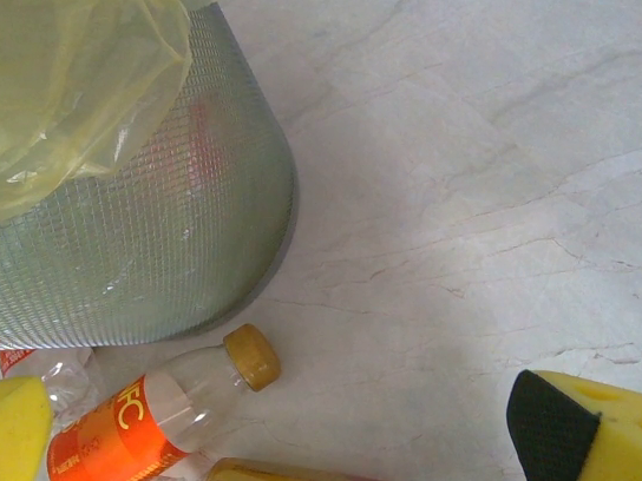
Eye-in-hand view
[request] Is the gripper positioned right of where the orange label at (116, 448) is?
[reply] Yes.
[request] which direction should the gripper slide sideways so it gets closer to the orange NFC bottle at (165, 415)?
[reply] left
